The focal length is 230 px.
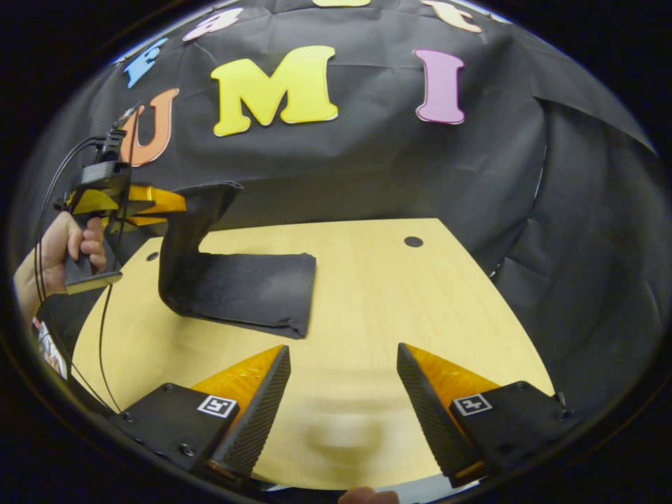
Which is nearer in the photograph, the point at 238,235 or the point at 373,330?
the point at 373,330

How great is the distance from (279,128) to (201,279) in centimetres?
46.6

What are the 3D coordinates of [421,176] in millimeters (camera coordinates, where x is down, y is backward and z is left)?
(-254, -608, -251)

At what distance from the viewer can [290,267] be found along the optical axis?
470 millimetres

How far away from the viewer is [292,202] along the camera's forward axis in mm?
663

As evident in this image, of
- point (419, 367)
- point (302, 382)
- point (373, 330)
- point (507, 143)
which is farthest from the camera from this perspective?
point (507, 143)

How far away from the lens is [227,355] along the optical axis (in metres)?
0.323

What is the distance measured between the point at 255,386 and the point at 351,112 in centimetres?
62.7

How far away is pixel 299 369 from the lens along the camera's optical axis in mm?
306

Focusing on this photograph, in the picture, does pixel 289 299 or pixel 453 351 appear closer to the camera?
pixel 453 351

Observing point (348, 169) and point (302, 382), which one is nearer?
point (302, 382)

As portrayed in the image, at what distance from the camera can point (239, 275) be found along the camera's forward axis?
446mm

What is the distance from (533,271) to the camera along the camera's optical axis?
0.716 m

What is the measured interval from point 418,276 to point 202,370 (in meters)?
0.478

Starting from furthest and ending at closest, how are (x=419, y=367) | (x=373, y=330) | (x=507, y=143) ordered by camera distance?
(x=507, y=143) > (x=373, y=330) > (x=419, y=367)

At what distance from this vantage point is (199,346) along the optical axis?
1.099ft

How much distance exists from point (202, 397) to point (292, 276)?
383mm

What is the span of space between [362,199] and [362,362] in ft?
1.678

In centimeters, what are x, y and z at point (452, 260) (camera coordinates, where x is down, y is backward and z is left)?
(2.1, -51.2, -28.8)

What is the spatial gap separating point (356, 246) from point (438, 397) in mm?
516

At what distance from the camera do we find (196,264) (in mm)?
450

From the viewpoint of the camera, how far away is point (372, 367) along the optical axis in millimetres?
300

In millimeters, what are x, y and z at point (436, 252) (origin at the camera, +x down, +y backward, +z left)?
(0, -544, -257)
